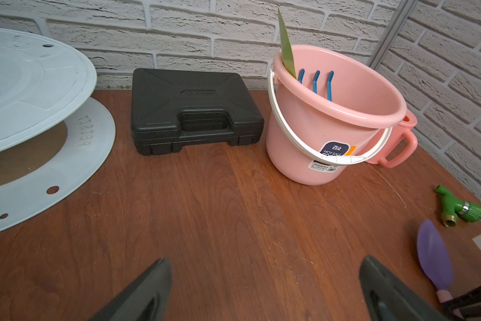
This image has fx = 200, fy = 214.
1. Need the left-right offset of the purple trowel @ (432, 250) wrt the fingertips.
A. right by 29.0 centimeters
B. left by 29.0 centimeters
A.
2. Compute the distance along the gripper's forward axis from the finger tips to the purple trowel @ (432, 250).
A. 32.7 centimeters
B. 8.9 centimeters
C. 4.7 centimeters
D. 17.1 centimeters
D.
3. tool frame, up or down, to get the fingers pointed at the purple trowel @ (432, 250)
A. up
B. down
B.
